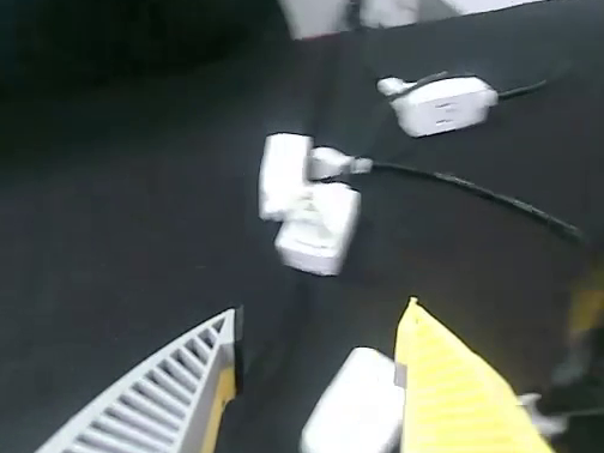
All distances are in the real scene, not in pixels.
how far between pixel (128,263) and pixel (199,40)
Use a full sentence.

The vector from pixel (128,263) to pixel (199,40) has a length of 0.242 meters.

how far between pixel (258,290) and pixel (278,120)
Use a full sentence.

The vector from pixel (258,290) to pixel (278,120) has a length of 0.150 meters.

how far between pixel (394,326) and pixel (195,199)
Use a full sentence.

The vector from pixel (394,326) to pixel (195,199) has a length of 0.143 meters.

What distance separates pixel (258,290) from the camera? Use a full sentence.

The distance between the lens and pixel (258,290) is 0.282 meters.

